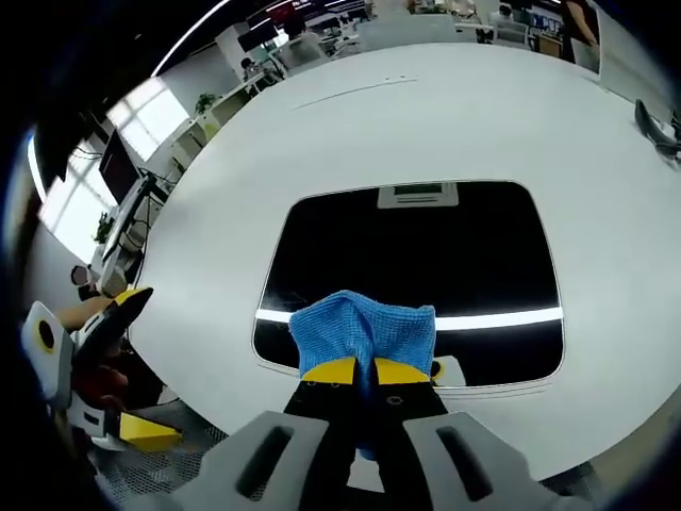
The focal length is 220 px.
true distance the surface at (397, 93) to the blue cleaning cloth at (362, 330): 404 millimetres.
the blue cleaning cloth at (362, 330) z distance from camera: 114 millimetres.
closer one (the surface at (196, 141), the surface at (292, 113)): The surface at (292, 113).
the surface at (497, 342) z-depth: 109 millimetres.
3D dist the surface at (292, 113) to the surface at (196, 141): 4782 millimetres.
